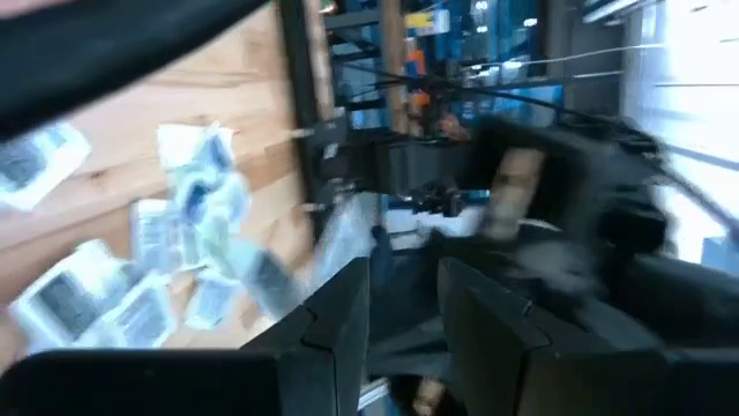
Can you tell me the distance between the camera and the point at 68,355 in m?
0.035

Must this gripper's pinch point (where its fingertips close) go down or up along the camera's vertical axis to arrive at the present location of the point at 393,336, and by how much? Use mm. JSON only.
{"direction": "down", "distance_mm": 32}

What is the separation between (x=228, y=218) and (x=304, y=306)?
1.017 ft

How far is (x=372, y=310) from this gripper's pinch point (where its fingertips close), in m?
0.057

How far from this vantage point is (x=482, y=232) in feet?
0.589

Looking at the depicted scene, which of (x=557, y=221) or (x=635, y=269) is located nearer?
(x=557, y=221)

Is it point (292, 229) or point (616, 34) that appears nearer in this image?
point (292, 229)

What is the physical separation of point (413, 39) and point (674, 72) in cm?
299.5

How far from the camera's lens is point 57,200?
0.204 meters

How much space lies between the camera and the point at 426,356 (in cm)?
16.5

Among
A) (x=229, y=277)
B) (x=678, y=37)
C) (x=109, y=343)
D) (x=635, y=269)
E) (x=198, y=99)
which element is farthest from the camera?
(x=678, y=37)

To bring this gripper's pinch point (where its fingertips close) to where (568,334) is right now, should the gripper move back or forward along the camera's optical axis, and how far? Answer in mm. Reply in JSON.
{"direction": "back", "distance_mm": 47}

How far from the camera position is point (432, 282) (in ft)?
0.576

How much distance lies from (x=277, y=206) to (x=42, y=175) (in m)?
0.274

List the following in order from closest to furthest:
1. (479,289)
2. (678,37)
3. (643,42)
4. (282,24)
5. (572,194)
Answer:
(479,289) < (572,194) < (282,24) < (678,37) < (643,42)

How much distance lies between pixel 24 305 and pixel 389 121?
1.646 meters

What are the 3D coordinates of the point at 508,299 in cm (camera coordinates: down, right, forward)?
(1.8, 2.8, 7.7)

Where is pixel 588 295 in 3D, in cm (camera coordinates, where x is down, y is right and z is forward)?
(4.0, 10.4, 17.9)

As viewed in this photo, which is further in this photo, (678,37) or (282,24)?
(678,37)

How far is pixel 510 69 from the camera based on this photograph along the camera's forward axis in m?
4.033

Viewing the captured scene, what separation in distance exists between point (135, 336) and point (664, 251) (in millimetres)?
336

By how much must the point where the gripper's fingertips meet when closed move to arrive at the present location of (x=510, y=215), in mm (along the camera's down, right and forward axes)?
(-17, 54, 62)

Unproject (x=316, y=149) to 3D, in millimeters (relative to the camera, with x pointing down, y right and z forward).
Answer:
(-89, -79, 539)

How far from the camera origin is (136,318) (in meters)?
0.248

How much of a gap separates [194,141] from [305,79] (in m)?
0.256

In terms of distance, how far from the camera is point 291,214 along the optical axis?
504mm

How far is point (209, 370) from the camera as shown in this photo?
0.035 m
